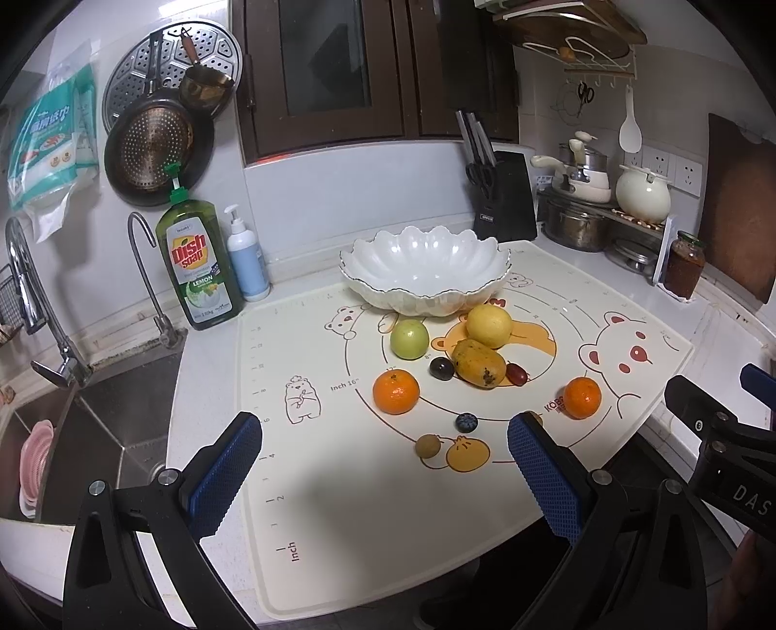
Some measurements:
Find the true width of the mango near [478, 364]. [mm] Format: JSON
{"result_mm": 44}

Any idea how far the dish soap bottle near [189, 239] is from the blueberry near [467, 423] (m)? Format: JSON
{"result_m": 0.467}

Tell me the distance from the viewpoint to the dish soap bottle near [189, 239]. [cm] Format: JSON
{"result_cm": 38.5}

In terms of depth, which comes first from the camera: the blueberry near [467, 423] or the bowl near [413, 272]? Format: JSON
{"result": "blueberry"}

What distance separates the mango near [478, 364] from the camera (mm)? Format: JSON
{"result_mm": 304}

